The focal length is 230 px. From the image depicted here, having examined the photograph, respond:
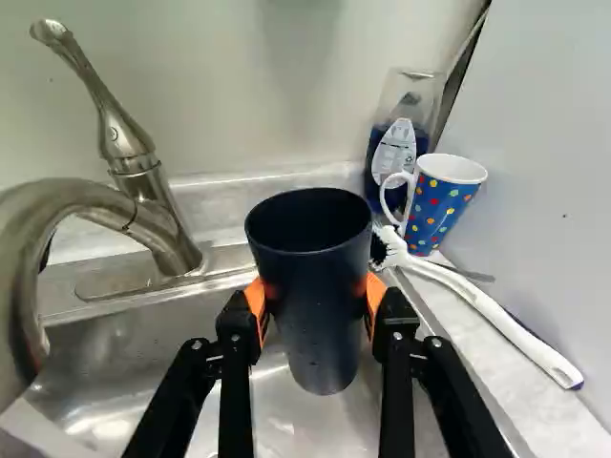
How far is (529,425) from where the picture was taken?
213mm

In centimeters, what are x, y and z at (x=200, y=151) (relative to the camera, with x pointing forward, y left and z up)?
(33.7, 16.9, 12.9)

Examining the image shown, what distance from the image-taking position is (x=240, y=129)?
0.333m

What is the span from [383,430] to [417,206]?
295 mm

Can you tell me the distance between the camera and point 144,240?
237 mm

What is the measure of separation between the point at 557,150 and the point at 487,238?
126mm

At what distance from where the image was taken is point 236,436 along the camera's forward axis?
81 millimetres

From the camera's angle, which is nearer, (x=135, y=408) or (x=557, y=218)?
(x=557, y=218)

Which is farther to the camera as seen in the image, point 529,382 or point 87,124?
point 87,124

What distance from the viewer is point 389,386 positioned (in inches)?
3.86

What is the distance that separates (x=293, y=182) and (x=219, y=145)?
0.413ft

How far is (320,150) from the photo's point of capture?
1.284ft

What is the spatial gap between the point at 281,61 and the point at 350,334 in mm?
334

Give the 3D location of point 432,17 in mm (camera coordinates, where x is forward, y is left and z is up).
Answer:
(303, -162, 303)

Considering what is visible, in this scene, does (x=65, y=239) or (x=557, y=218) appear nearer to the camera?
(x=557, y=218)

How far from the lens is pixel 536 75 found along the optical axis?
0.767 feet

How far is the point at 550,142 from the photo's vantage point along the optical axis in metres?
0.232

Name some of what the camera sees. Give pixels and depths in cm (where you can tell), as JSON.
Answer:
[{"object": "soap bottle", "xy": [396, 143], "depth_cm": 33.3}, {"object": "white brush", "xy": [487, 310], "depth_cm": 28.9}, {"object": "dark blue cup", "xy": [320, 314]}, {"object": "dotted blue mug", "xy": [441, 205], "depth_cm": 30.1}, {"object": "faucet", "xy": [143, 223], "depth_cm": 22.3}]
